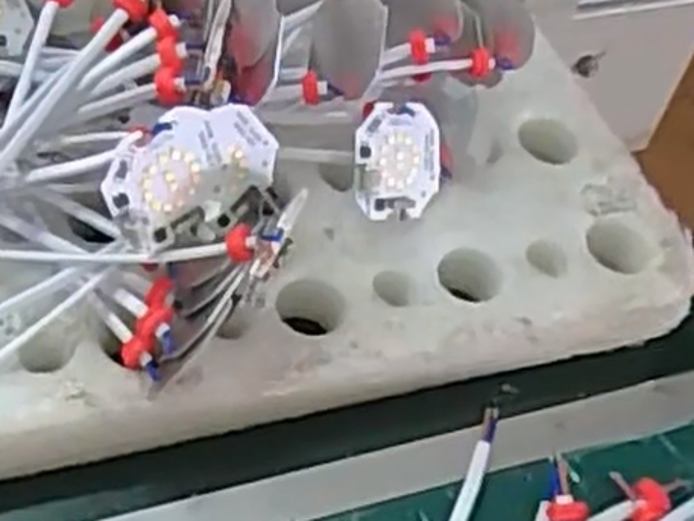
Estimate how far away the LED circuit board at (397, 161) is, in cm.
43.8
